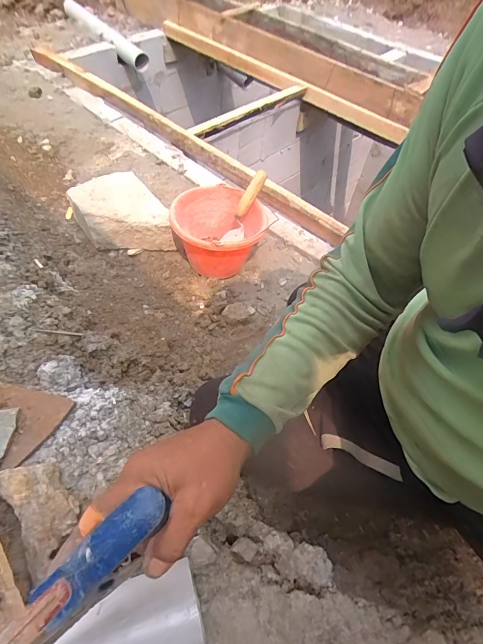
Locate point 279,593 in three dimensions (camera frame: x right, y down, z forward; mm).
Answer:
(47, 335, 443)

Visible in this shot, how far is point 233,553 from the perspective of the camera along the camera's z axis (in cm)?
45.5

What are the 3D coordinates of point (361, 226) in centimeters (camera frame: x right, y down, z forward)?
(12.1, -9.6, 36.0)

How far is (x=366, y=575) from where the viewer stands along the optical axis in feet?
1.72

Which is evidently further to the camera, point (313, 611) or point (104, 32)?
point (104, 32)

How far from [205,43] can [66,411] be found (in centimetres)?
226.1

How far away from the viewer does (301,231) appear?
1.08 meters

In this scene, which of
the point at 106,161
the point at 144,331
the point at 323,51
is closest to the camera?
the point at 144,331

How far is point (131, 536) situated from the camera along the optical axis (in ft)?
0.81

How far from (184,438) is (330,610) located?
332 mm

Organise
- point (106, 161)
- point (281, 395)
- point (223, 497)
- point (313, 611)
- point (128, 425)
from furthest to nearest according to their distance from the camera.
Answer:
point (106, 161)
point (128, 425)
point (313, 611)
point (281, 395)
point (223, 497)

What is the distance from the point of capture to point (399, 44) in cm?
210.4

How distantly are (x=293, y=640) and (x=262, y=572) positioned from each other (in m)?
0.07

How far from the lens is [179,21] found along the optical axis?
6.483 feet

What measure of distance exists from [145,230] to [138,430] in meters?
0.60

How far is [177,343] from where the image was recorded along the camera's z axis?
2.647 feet

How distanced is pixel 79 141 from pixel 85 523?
136.3 cm

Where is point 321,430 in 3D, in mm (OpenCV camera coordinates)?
(110, 150, 496)

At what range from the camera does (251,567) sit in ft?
1.47

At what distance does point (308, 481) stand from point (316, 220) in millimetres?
747

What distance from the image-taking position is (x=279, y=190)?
1.07m

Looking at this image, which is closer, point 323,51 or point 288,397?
point 288,397
